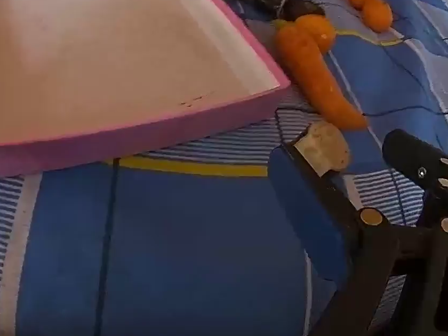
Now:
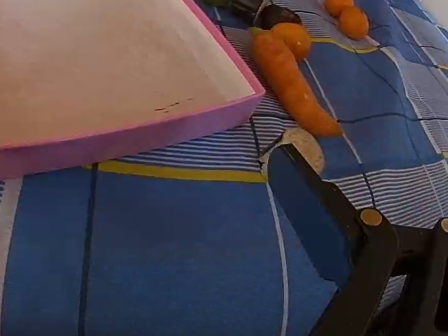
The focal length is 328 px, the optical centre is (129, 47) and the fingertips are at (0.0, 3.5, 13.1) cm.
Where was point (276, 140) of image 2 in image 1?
[301, 134]
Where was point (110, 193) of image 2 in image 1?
[131, 190]
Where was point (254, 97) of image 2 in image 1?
[279, 90]
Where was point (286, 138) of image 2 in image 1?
[311, 132]
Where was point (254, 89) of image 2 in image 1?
[278, 82]
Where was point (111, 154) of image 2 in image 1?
[133, 150]
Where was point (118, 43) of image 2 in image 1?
[140, 37]
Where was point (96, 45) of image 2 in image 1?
[117, 40]
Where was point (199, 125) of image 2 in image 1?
[223, 119]
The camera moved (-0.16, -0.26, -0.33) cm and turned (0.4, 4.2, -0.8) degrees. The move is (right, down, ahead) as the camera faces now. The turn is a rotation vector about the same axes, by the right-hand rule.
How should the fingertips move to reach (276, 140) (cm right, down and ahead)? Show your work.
Match in image 1: (301, 134)
Lens distortion: too large to triangulate
Estimated depth ≈ 17.2 cm
Right of the camera ≈ 8.6 cm
Down from the camera ≈ 5.4 cm
From the fingertips = (right, down, depth) − fingertips = (8.6, 5.4, 17.2) − (0.0, 3.5, 13.1) = (8.6, 1.9, 4.1) cm
Is that point where the fingertips would close? no
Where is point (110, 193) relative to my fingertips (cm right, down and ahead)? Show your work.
Match in image 1: (131, 190)
Lens distortion: too large to triangulate
Estimated depth ≈ 14.3 cm
Right of the camera ≈ -0.9 cm
Down from the camera ≈ 6.9 cm
From the fingertips = (right, down, depth) − fingertips = (-0.9, 6.9, 14.3) − (0.0, 3.5, 13.1) = (-0.9, 3.4, 1.2) cm
Is that point where the fingertips would close? no
